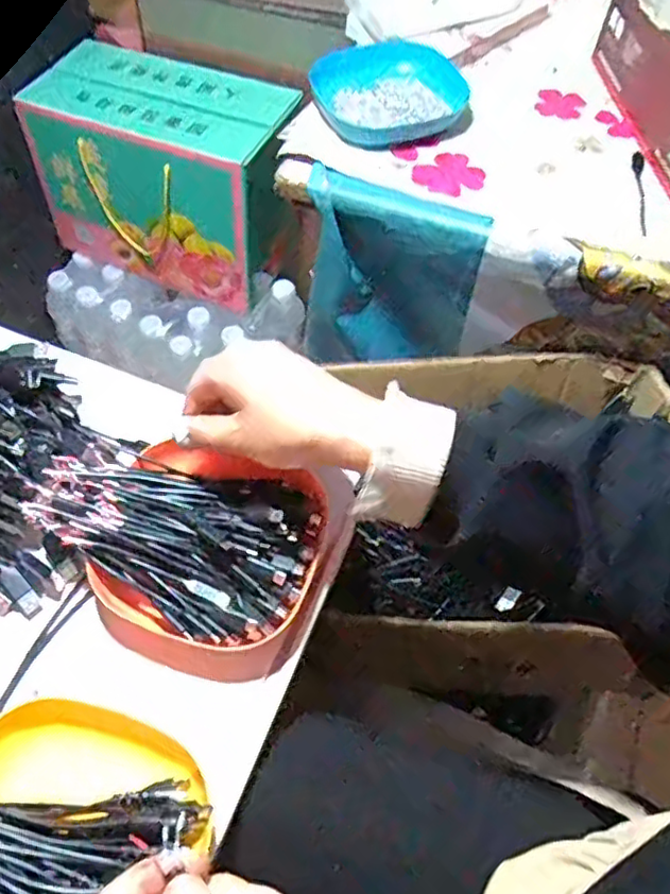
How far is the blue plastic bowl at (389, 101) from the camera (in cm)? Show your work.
Opposite edges: (310, 93), (470, 93)
Real span ≈ 15.5 cm
Apparent span = 470 − 310 = 160 px
Focal length ≈ 680 px
Distance = focal length × real span ÷ apparent span = 680 × 15.5 ÷ 160 = 65.9 cm
